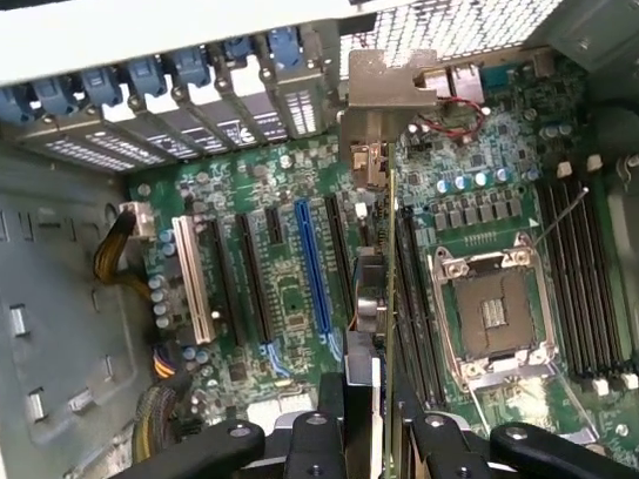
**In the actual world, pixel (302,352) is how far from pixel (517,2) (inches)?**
9.4 in.

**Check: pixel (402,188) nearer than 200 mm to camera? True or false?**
False.

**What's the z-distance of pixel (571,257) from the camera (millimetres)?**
311 mm.

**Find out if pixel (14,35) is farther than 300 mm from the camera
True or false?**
False.

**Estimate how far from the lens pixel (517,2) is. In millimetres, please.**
217 mm.

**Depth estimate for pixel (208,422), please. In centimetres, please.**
31.8 cm.

